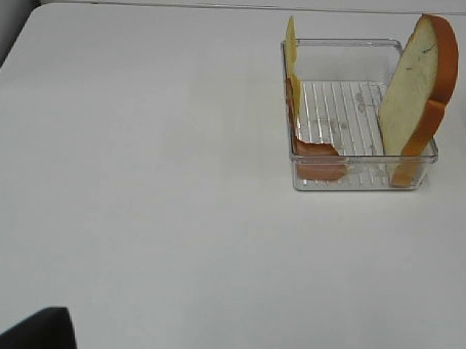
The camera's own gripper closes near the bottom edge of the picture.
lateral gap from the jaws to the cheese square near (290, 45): Right: 1.8 cm
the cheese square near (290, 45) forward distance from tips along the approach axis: 44.4 cm
